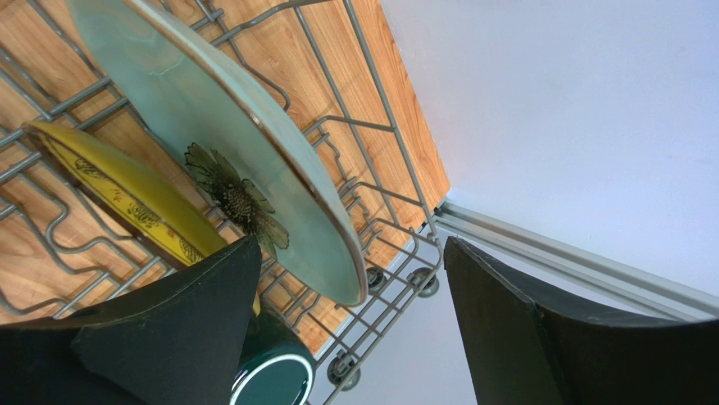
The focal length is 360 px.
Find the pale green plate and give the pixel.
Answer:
(194, 101)

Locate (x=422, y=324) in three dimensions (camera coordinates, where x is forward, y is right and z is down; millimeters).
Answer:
(459, 85, 157)

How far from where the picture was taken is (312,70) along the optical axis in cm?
31.6

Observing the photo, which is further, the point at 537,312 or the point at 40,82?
the point at 40,82

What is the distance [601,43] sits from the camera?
0.240 m

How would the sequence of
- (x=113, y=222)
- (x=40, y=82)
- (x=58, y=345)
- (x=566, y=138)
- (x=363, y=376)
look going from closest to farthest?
(x=58, y=345) < (x=40, y=82) < (x=113, y=222) < (x=566, y=138) < (x=363, y=376)

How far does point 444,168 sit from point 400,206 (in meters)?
0.090

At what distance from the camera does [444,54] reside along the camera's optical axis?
0.335m

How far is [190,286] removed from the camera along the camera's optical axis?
9.1 cm

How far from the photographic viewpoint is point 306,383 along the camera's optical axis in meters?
0.276

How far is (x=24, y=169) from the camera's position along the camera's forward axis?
21.3cm

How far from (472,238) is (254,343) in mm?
354

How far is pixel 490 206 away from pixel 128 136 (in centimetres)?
41.0

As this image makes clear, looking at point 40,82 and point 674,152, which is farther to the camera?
point 674,152

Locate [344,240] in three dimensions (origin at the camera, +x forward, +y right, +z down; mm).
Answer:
(130, -4, 14)

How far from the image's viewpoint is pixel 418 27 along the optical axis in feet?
1.086

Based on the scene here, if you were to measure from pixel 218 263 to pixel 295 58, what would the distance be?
0.238 meters

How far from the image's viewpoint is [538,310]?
0.074m
